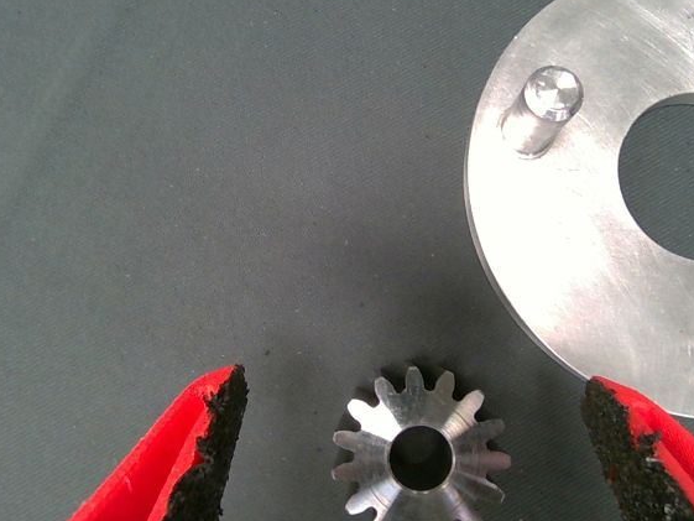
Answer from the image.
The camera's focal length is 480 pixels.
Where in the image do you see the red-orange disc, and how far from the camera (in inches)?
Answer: The camera can't see the red-orange disc from here.
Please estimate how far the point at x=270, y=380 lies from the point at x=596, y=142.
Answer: 4.6 inches
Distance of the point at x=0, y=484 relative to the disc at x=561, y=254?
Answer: 6.8 inches
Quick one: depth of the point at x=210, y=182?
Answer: 5.9 inches
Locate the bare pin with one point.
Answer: x=543, y=107
